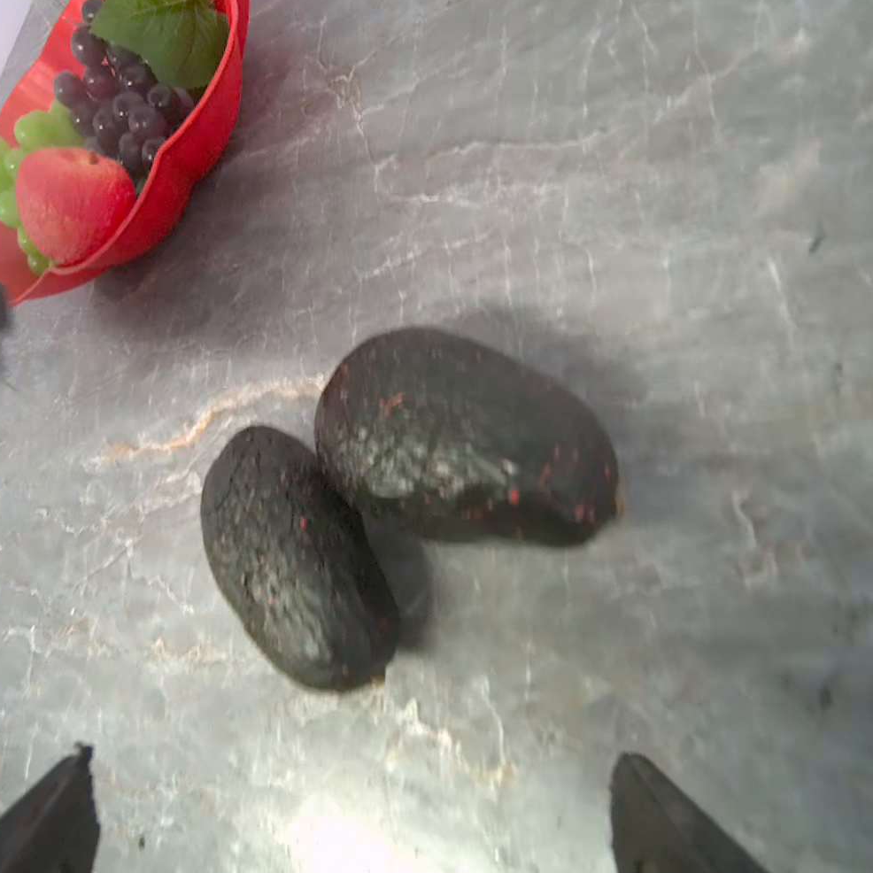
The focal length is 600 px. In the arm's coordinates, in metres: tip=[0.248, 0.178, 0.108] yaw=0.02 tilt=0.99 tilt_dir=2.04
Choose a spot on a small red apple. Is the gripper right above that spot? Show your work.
Small red apple: pixel (73, 187)
Spot straight below the gripper: (530, 753)
Offset right in the image: about -0.169 m
Offset up in the image: about 0.227 m
Image right, in the arm's axes = (cos(yaw), sin(yaw)) = (cos(0.02), sin(0.02)) = (1.000, 0.020)
Image up, in the arm's axes = (-sin(yaw), cos(yaw)) = (-0.020, 1.000)
Move = offset right * image right + offset up * image up = -0.169 * (1.000, 0.020) + 0.227 * (-0.020, 1.000) = (-0.174, 0.224) m
New position = tip + move = (0.248, 0.178) + (-0.174, 0.224) = (0.074, 0.402) m
Distance to move = sqrt((-0.174)^2 + 0.224^2) = 0.284 m
Lined up (within 0.02 m)? 0.284 >= 0.02, so no
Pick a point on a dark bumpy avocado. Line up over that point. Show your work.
Dark bumpy avocado: pixel (462, 449)
Spot straight below the gripper: (530, 753)
Offset right in the image: about 0.006 m (as if seen from straight overhead; perspective puts the point's pixel left of the landing spot)
Offset up in the image: about 0.069 m
Image right, in the arm's axes = (cos(yaw), sin(yaw)) = (cos(0.02), sin(0.02)) = (1.000, 0.020)
Image up, in the arm's axes = (-sin(yaw), cos(yaw)) = (-0.020, 1.000)
Move = offset right * image right + offset up * image up = 0.006 * (1.000, 0.020) + 0.069 * (-0.020, 1.000) = (0.005, 0.069) m
New position = tip + move = (0.248, 0.178) + (0.005, 0.069) = (0.253, 0.247) m
Distance to move = sqrt(0.005^2 + 0.069^2) = 0.069 m
Lined up before moving (within 0.02 m)? 0.069 >= 0.02, so no
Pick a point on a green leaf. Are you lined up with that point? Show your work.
Green leaf: pixel (156, 17)
Spot straight below the gripper: (530, 753)
Offset right in the image: about -0.150 m
Offset up in the image: about 0.345 m
Image right, in the arm's axes = (cos(yaw), sin(yaw)) = (cos(0.02), sin(0.02)) = (1.000, 0.020)
Image up, in the arm's axes = (-sin(yaw), cos(yaw)) = (-0.020, 1.000)
Move = offset right * image right + offset up * image up = -0.150 * (1.000, 0.020) + 0.345 * (-0.020, 1.000) = (-0.157, 0.342) m
New position = tip + move = (0.248, 0.178) + (-0.157, 0.342) = (0.091, 0.520) m
Distance to move = sqrt((-0.157)^2 + 0.342^2) = 0.376 m
Lined up (within 0.02 m)? 0.376 >= 0.02, so no
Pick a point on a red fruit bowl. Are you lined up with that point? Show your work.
Red fruit bowl: pixel (191, 153)
Spot straight below the gripper: (530, 753)
Offset right in the image: about -0.129 m
Offset up in the image: about 0.254 m
Image right, in the arm's axes = (cos(yaw), sin(yaw)) = (cos(0.02), sin(0.02)) = (1.000, 0.020)
Image up, in the arm's axes = (-sin(yaw), cos(yaw)) = (-0.020, 1.000)
Move = offset right * image right + offset up * image up = -0.129 * (1.000, 0.020) + 0.254 * (-0.020, 1.000) = (-0.134, 0.251) m
New position = tip + move = (0.248, 0.178) + (-0.134, 0.251) = (0.114, 0.429) m
Distance to move = sqrt((-0.134)^2 + 0.251^2) = 0.285 m
Lined up (within 0.02 m)? 0.285 >= 0.02, so no
